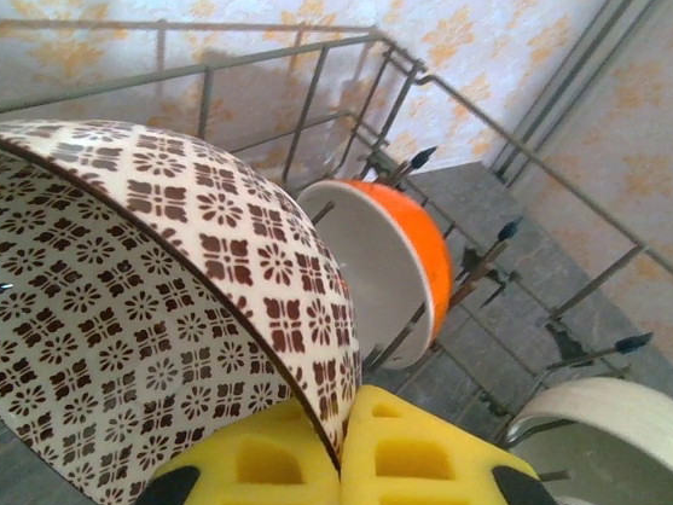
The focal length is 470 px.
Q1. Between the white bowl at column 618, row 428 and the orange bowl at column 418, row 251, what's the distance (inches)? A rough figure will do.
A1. Close to 5 in.

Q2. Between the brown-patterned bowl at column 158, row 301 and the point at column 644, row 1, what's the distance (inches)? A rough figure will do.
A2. Close to 20 in.

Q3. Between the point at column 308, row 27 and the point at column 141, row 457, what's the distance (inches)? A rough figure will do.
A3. Close to 11 in.

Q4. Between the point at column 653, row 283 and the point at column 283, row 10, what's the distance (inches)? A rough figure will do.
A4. Close to 19 in.

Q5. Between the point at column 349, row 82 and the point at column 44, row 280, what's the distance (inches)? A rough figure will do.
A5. Close to 11 in.

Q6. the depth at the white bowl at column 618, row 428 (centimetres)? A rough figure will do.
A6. It's roughly 22 cm from the lens.

